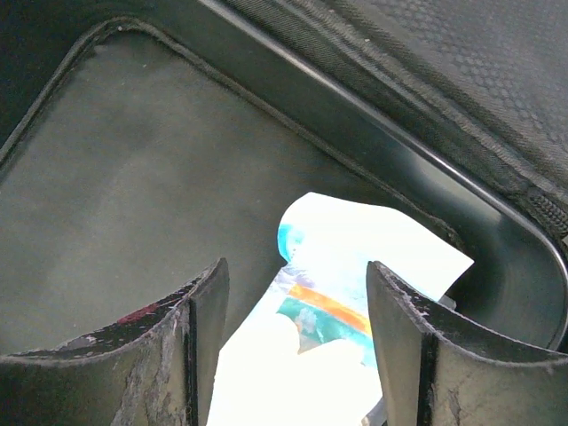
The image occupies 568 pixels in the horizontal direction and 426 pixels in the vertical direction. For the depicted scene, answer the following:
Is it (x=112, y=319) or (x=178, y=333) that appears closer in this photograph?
(x=178, y=333)

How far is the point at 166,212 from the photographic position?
200 mm

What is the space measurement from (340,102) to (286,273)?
77 millimetres

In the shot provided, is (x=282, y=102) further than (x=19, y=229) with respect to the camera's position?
No

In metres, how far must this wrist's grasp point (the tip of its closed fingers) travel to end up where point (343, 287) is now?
0.033

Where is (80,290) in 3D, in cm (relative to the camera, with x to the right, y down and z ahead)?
(-10.3, 3.9, 20.0)

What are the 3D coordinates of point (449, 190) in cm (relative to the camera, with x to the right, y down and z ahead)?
(6.4, -0.9, 14.4)

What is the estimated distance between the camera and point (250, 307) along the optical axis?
20.1cm

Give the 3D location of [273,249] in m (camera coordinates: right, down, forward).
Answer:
(-0.005, 0.019, 0.201)

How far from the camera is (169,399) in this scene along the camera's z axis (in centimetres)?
8.3

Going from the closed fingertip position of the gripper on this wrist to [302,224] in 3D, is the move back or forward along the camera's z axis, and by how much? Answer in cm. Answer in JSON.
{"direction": "forward", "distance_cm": 2.1}

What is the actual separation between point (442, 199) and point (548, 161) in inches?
2.08

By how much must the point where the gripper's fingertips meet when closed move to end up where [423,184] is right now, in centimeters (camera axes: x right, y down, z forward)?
(5.3, -3.3, 0.8)

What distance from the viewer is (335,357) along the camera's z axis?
17.5 centimetres

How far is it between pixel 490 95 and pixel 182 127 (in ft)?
0.469

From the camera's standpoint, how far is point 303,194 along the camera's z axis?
20.0 centimetres

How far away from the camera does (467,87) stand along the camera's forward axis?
0.352 ft

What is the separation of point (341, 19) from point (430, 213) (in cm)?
11.4

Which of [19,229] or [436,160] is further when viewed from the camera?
[19,229]

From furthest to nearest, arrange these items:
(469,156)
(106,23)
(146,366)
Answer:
(106,23) > (469,156) > (146,366)

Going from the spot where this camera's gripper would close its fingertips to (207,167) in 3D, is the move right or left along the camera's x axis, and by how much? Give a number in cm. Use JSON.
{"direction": "left", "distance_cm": 4.4}

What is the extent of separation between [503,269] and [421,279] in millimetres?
36

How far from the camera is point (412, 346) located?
3.31 inches

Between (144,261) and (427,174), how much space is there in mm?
144

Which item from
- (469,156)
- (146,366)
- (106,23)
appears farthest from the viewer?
(106,23)

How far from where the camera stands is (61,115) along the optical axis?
199 millimetres

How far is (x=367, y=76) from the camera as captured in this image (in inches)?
4.75
